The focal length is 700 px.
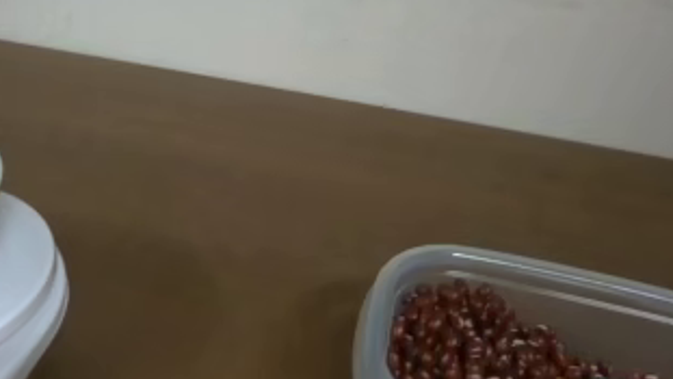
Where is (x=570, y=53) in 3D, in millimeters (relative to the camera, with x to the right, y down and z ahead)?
(184, -109, 584)

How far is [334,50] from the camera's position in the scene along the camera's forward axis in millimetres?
612

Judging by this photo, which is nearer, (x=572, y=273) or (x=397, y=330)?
(x=397, y=330)

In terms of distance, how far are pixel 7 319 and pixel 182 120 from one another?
29.0 centimetres

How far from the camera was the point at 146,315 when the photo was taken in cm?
36.3

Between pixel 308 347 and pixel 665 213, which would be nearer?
pixel 308 347

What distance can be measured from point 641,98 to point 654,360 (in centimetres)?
33.0

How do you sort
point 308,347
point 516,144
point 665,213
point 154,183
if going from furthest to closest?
point 516,144 > point 665,213 > point 154,183 > point 308,347

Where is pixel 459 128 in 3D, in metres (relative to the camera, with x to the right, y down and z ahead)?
(0.102, -0.052, 0.614)

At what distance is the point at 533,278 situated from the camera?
31.8 cm

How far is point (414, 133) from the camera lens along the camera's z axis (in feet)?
1.948

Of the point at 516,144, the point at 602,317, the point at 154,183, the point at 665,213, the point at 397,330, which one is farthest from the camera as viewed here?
the point at 516,144

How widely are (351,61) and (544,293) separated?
1.127ft

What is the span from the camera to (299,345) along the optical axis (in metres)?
0.364

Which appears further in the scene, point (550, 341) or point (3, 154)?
point (3, 154)

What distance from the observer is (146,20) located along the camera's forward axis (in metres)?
0.624

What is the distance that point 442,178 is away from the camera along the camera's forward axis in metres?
0.534

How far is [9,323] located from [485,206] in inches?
12.97

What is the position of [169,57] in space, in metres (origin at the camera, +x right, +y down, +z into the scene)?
(-0.156, -0.124, 0.639)

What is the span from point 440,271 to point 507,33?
0.326 metres

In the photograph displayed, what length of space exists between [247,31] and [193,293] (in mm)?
304

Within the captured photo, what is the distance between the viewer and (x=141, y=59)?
645mm

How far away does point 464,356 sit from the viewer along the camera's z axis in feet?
0.934
